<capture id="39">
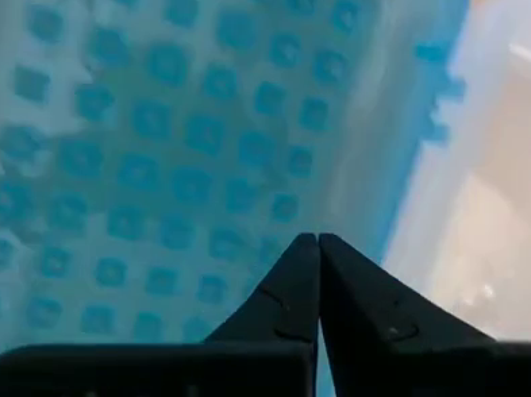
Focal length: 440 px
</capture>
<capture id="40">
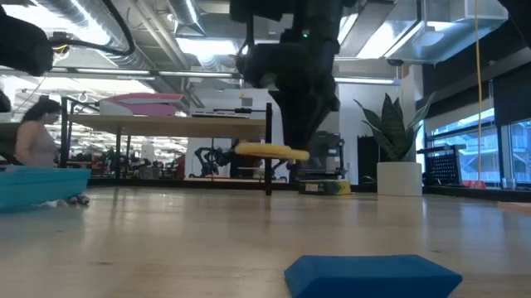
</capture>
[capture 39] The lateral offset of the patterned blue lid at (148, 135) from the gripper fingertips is 0.05 metres to the left.
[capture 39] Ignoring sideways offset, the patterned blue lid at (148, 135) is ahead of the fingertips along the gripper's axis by 0.04 metres.
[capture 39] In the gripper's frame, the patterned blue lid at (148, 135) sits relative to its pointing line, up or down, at 0.02 metres up.
